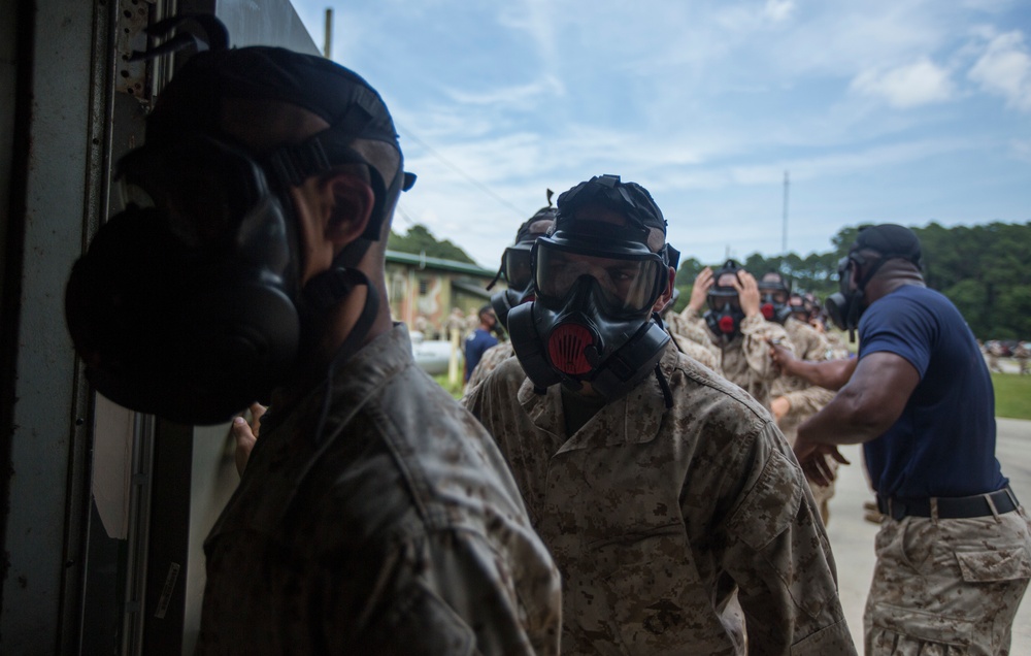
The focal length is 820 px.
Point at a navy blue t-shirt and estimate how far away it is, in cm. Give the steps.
Location: (937, 400)
Edges: (912, 285), (948, 495)
Span in the image = √((948 − 912)² + (495 − 285)²) = 213 px
True span ≈ 49.1 cm
Depth = focal length × true span / span in the image = 820 × 49.1 / 213 = 189.0 cm
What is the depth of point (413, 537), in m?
0.728
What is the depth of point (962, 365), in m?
1.894
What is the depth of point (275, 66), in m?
0.837
